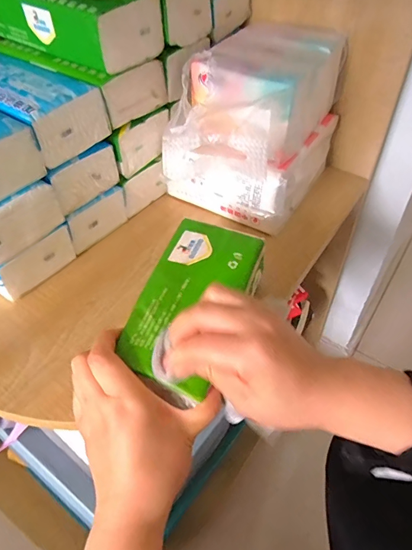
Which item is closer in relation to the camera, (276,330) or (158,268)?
(276,330)

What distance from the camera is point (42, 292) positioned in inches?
17.40

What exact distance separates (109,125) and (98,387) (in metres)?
0.266

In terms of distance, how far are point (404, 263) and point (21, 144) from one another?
4.502 ft

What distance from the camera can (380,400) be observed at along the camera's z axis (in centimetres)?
28.1

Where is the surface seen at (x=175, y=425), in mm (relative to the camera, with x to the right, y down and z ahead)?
(-22, 112, 312)

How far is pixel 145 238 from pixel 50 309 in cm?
13.5

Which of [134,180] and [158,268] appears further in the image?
[134,180]

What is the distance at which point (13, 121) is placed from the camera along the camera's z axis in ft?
1.148

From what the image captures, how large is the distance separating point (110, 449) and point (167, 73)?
1.285 ft

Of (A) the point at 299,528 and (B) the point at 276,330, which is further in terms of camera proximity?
(A) the point at 299,528

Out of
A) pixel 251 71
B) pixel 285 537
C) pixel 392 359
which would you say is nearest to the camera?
pixel 251 71

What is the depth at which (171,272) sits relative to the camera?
1.240 ft

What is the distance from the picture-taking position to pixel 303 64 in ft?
1.404

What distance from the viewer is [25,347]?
0.395 meters

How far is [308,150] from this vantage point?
498 millimetres

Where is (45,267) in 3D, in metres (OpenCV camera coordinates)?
(-0.168, -0.008, 0.440)

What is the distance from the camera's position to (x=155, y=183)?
52.2 cm

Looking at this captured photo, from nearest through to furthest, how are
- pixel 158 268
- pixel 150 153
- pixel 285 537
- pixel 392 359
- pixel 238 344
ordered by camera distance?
1. pixel 238 344
2. pixel 158 268
3. pixel 150 153
4. pixel 285 537
5. pixel 392 359

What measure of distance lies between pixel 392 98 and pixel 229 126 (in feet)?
0.820

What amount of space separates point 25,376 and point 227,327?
7.98 inches

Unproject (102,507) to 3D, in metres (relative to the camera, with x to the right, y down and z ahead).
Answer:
(-0.069, 0.156, 0.286)

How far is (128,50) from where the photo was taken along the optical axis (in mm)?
409
